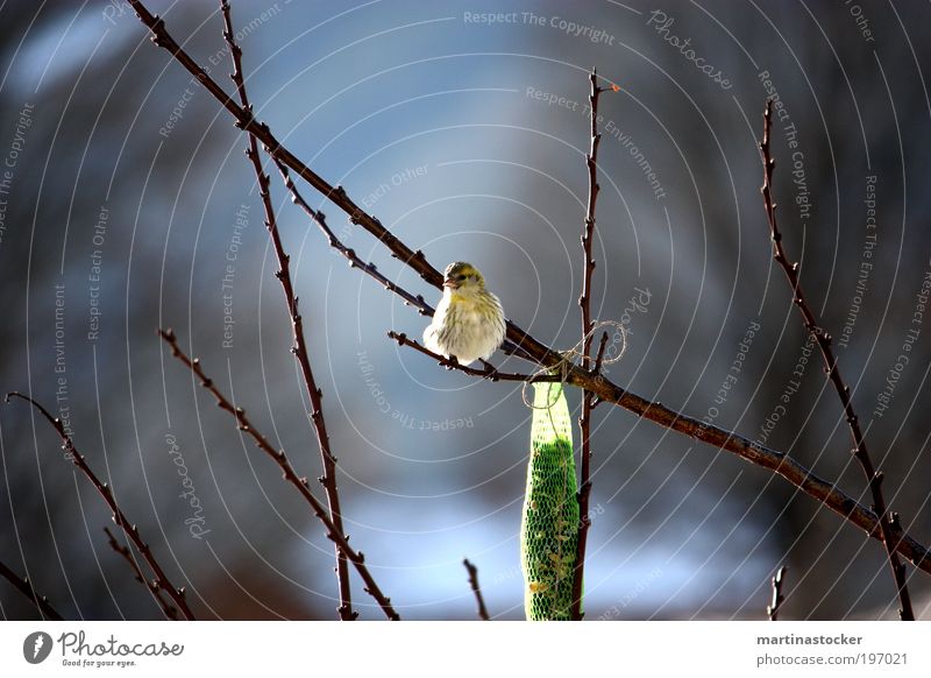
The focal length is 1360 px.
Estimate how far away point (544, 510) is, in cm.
119.1
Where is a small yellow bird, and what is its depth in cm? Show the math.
Location: (466, 317)
Edge pixels: (464, 364), (467, 263)
Size in the image = √((467 − 464)² + (364 − 263)²) = 101 px
Physical size ≈ 9.4 cm
Distance = focal length × physical size ÷ size in the image = 1360 × 9.4 ÷ 101 = 126.6 cm
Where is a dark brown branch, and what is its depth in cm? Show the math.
Location: (588, 348)
Edge pixels: (578, 619), (592, 69)
Size in the image = √((592 − 578)² + (619 − 69)²) = 550 px
Physical size ≈ 46.0 cm
Distance = focal length × physical size ÷ size in the image = 1360 × 46.0 ÷ 550 = 113.7 cm
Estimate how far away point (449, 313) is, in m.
1.29
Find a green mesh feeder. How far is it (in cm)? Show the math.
Location: (548, 509)
Edge pixels: (548, 619), (551, 383)
Size in the image = √((551 − 548)² + (619 − 383)²) = 236 px
Physical size ≈ 20.6 cm
Distance = focal length × physical size ÷ size in the image = 1360 × 20.6 ÷ 236 = 118.7 cm
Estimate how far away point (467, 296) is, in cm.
127.5
